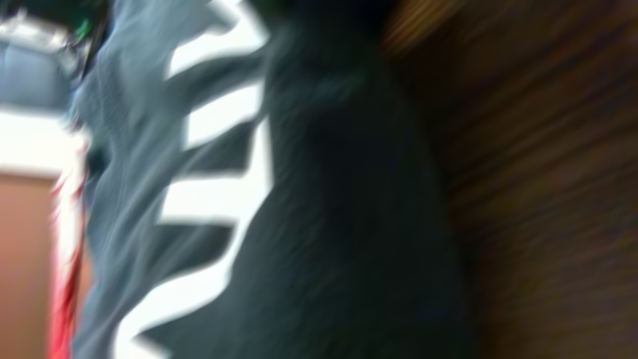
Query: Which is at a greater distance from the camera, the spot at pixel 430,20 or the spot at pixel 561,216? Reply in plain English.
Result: Checking the spot at pixel 430,20 against the spot at pixel 561,216, the farther from the camera turns out to be the spot at pixel 430,20.
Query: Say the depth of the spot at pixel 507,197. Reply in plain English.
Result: From the lens, the spot at pixel 507,197 is about 79 mm away.
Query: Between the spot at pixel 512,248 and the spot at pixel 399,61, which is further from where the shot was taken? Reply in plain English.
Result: Between the spot at pixel 399,61 and the spot at pixel 512,248, the greater distance from the camera belongs to the spot at pixel 399,61.
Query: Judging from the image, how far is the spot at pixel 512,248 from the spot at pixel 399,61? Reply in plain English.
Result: The distance separating the spot at pixel 512,248 and the spot at pixel 399,61 is roughly 65 mm.
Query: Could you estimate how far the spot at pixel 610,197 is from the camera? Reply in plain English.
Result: The spot at pixel 610,197 has a depth from the camera of 63 mm.
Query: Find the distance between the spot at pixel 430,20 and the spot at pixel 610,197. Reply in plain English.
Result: Measured in 3D, the distance from the spot at pixel 430,20 to the spot at pixel 610,197 is 64 mm.
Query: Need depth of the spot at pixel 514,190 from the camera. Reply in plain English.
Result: The spot at pixel 514,190 lies at roughly 78 mm from the camera.
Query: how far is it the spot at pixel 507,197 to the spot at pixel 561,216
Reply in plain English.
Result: The Euclidean distance from the spot at pixel 507,197 to the spot at pixel 561,216 measures 11 mm.
